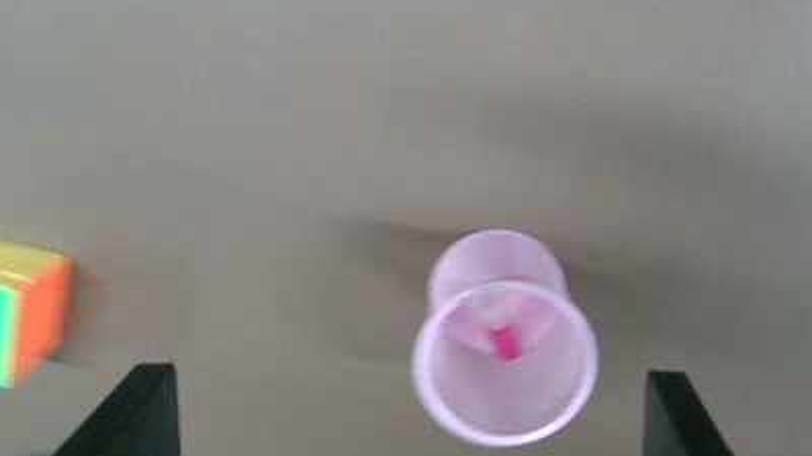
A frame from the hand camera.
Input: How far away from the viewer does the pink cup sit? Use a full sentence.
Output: From the viewpoint of this photo, the pink cup is 47.8 cm away.
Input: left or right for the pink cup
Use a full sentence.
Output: Aligning the TCP with the pink cup requires a shift to the right.
